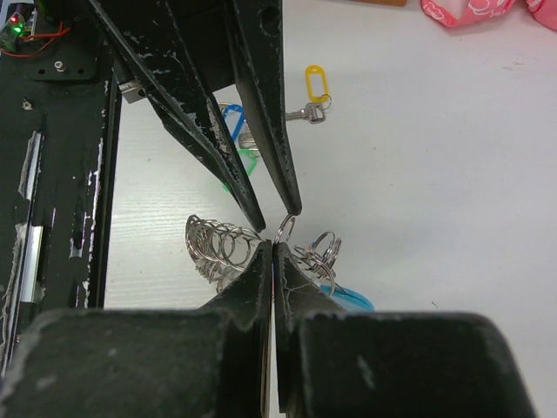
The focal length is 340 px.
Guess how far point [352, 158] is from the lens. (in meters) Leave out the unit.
0.35
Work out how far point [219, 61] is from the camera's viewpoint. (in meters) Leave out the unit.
0.15
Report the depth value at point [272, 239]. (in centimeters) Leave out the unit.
33
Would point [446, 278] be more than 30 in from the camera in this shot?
Nope.
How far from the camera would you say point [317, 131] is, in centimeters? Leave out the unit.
36
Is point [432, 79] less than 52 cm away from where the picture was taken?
Yep.
